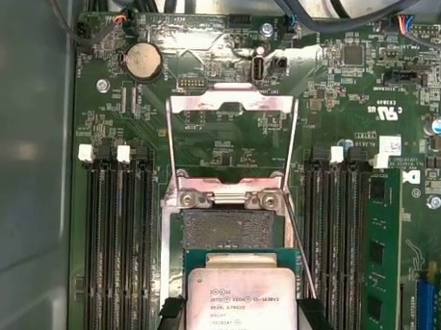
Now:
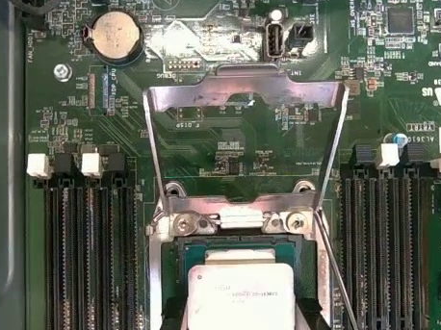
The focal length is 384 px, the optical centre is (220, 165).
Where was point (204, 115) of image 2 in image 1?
[205, 121]
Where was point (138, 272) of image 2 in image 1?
[152, 234]
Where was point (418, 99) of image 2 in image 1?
[364, 114]
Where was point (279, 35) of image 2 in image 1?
[262, 65]
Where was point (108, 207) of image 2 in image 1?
[133, 185]
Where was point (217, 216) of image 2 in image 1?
[212, 194]
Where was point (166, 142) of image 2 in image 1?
[177, 140]
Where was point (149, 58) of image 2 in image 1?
[166, 77]
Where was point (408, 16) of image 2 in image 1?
[359, 53]
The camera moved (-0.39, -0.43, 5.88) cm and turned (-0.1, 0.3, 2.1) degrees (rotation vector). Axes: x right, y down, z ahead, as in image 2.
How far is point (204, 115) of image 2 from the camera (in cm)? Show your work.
Match in image 1: (205, 121)
Lens distortion: small
Corrected for the turn = (205, 121) rotated by (0.1, -0.3, -2.1) degrees = (201, 121)
Parallax in y = 121 - 115 = 6 px, too small to triangulate
Depth ~ 16.3 cm
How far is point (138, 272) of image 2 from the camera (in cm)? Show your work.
Match in image 1: (152, 234)
Lens distortion: small
Corrected for the turn = (152, 234) rotated by (0.1, -0.3, -2.1) degrees = (153, 236)
Parallax in y = 236 - 272 = -36 px
Pixels from centre = 236 - 165 = 71 px
Depth = (focal length * move down - pixels from centre * move ahead) / parallax = (384 * (-0.43) - 71 * 5.88) / (-36) = (-165.12 - 417.48) / (-36) = -582.6 / (-36) = 16.2 cm
